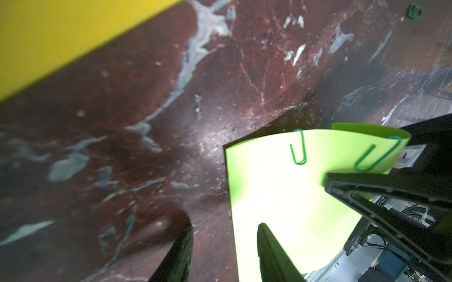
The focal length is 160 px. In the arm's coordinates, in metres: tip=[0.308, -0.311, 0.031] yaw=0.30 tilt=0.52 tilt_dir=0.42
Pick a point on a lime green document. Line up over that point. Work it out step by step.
Lime green document: pixel (280, 196)
Going straight down, the gripper lands at: (216, 214)
Gap right in the picture ≈ 0.049 m
Gap up in the picture ≈ 0.000 m
Picture right, in the arm's axes = (cos(yaw), sin(yaw)) = (cos(0.30), sin(0.30)) = (0.955, 0.296)
Picture up, in the arm's axes = (-sin(yaw), cos(yaw)) = (-0.296, 0.955)
Move = gap right × picture right + gap up × picture up = 0.049 × (0.955, 0.296) + 0.000 × (-0.296, 0.955) = (0.047, 0.015) m
Goal = tip + move = (0.308, -0.311) + (0.047, 0.015) = (0.355, -0.296) m
Distance to move = √(0.047² + 0.015²) = 0.049 m
Lined up before moving (within 0.02 m)? 0.049 ≥ 0.02, so no
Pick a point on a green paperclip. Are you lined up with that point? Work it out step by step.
Green paperclip: pixel (394, 136)
Going straight down, the gripper lands at: (216, 214)
Gap right in the picture ≈ 0.102 m
Gap up in the picture ≈ 0.047 m
Picture right, in the arm's axes = (cos(yaw), sin(yaw)) = (cos(0.30), sin(0.30)) = (0.955, 0.296)
Picture up, in the arm's axes = (-sin(yaw), cos(yaw)) = (-0.296, 0.955)
Move = gap right × picture right + gap up × picture up = 0.102 × (0.955, 0.296) + 0.047 × (-0.296, 0.955) = (0.083, 0.075) m
Goal = tip + move = (0.308, -0.311) + (0.083, 0.075) = (0.391, -0.236) m
Distance to move = √(0.083² + 0.075²) = 0.112 m
Lined up (within 0.02 m)? 0.112 ≥ 0.02, so no
